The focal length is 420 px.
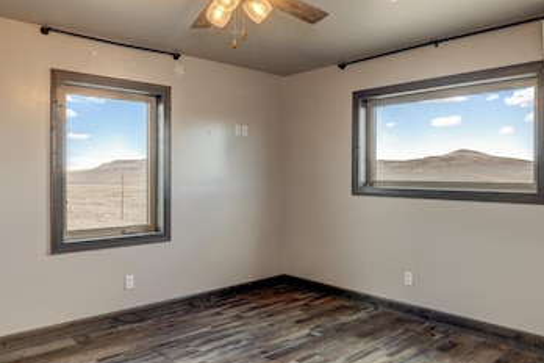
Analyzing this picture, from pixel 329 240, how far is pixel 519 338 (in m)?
1.97

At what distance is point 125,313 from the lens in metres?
3.76

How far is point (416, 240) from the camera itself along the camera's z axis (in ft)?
13.2

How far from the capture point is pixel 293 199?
512cm

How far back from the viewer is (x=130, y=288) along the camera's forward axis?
382cm

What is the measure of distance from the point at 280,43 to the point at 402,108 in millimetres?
1427

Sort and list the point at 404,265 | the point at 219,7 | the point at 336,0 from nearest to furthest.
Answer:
1. the point at 219,7
2. the point at 336,0
3. the point at 404,265

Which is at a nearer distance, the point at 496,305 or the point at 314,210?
the point at 496,305

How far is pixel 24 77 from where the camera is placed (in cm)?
319

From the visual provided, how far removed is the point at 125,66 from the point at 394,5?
7.72ft

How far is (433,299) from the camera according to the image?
12.8 feet

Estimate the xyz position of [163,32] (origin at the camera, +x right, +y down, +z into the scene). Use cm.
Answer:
(-93, -126, 346)

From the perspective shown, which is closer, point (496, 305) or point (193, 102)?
point (496, 305)

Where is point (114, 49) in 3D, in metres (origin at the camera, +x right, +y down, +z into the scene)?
(-1.43, -1.19, 3.68)

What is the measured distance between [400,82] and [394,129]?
0.49 metres

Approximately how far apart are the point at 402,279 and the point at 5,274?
3487 mm

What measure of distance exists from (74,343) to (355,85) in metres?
3.61

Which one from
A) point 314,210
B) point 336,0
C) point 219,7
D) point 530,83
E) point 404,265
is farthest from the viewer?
point 314,210

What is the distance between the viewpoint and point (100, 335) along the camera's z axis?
3396 millimetres

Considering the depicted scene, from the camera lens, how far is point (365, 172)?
4496 millimetres

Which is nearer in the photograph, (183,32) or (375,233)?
(183,32)

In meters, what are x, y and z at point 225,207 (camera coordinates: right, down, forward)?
(-0.53, 0.29, 4.63)

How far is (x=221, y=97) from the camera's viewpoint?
4.55 metres
